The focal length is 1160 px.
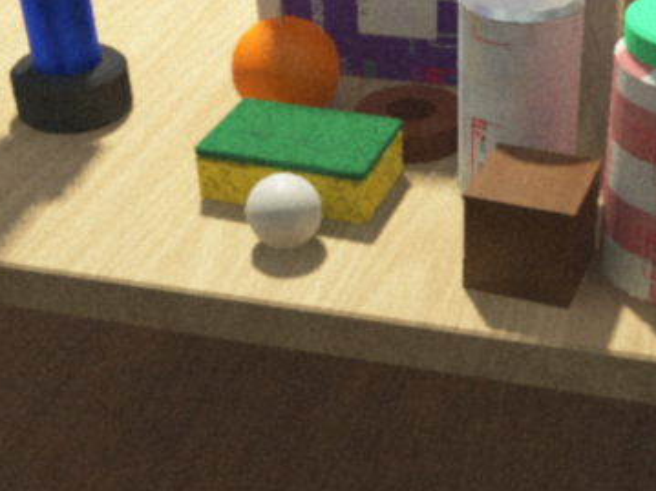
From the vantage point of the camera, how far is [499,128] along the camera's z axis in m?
0.61

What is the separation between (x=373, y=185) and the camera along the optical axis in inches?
25.20

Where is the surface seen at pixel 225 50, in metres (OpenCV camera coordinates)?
(-0.073, -0.141, 0.847)

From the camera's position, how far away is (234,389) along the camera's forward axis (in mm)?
1549

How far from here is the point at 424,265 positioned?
606 mm

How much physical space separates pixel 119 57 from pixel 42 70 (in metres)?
0.05

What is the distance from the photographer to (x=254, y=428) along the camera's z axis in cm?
148.4

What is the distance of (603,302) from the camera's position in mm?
570

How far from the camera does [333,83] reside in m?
0.73

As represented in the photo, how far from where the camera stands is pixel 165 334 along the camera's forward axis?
1656 mm

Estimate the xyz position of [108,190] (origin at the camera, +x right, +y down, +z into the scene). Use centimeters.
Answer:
(-12.6, -3.2, 68.8)

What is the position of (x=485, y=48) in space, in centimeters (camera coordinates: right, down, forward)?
(8.0, -10.1, 58.8)

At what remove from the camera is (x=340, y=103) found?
76.8 centimetres
